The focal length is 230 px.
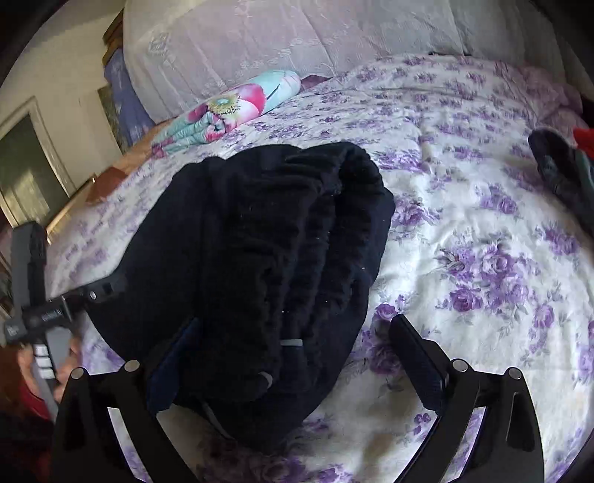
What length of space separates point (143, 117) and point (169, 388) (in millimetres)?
1649

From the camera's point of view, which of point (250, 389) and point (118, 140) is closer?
point (250, 389)

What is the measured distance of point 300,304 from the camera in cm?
9.2

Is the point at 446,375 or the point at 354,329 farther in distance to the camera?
the point at 354,329

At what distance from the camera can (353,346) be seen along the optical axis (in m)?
0.10

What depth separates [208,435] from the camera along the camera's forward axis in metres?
0.08

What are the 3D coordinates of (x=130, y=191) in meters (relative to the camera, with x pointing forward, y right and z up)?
(0.491, -0.466, 0.172)

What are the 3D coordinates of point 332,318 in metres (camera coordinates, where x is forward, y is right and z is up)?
(0.099, 0.016, -0.029)

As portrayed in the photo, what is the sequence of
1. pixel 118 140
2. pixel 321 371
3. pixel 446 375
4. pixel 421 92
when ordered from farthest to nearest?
pixel 118 140, pixel 421 92, pixel 321 371, pixel 446 375

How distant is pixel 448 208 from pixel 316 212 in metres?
0.12

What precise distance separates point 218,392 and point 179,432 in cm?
5.8

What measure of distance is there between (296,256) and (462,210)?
0.15m

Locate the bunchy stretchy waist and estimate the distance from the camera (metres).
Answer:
(319, 222), 0.108 metres

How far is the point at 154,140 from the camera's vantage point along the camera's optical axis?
639 millimetres

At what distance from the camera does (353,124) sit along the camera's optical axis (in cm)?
34.3

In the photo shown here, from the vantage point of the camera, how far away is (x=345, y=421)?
7.9 cm

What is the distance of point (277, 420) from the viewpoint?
0.07 metres

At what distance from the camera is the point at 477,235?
12.7cm
